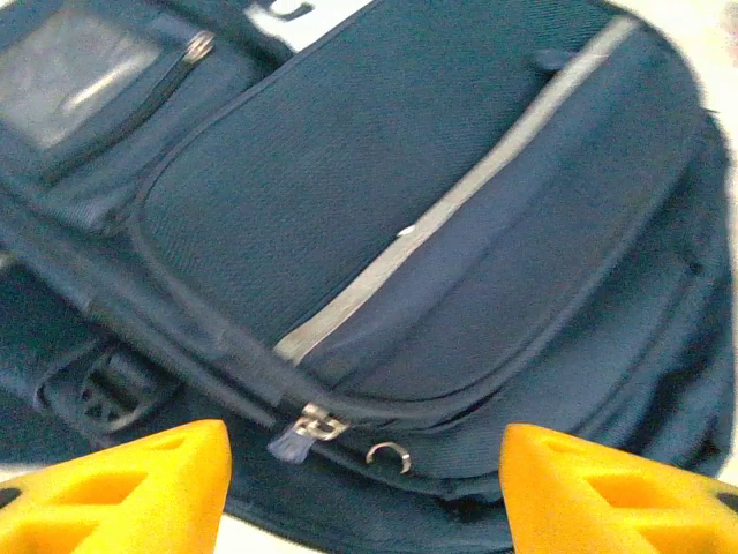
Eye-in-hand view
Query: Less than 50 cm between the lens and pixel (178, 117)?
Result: Yep.
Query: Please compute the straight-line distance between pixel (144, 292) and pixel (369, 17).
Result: Around 17.4 cm, point to point.
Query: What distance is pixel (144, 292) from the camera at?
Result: About 18.2 cm.
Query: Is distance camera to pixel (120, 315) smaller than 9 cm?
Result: Nope.
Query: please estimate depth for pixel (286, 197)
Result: Depth: 18.7 cm.
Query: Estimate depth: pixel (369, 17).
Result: The depth is 23.1 cm.
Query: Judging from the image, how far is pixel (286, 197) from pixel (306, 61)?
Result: The distance is about 7.7 cm.
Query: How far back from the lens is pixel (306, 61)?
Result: Its depth is about 21.6 cm.
